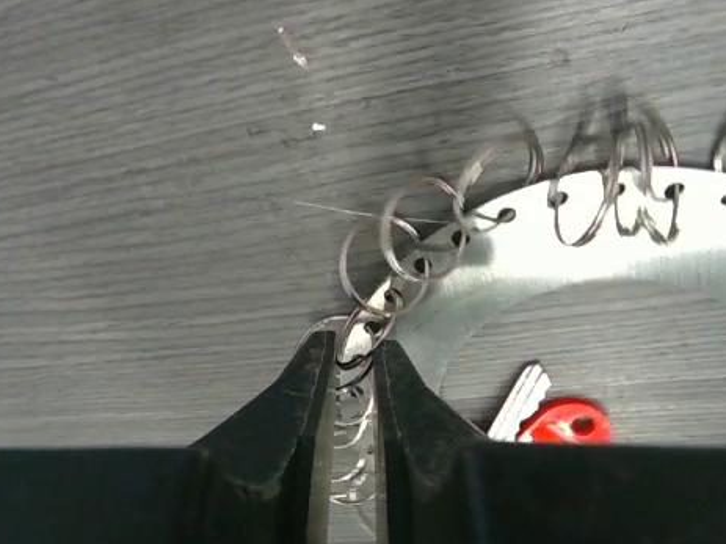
Query: From where the camera stands, is point (x=60, y=209) or point (x=171, y=80) closer?
A) point (x=60, y=209)
B) point (x=171, y=80)
Result: B) point (x=171, y=80)
Query: Range to point (x=453, y=123)?
A) 582mm
B) 1244mm
C) 127mm
D) 272mm
Result: C) 127mm
Query: Along the viewing direction, how far away is point (x=112, y=209)?
A) 154mm
B) 792mm
C) 265mm
D) 458mm
Result: A) 154mm
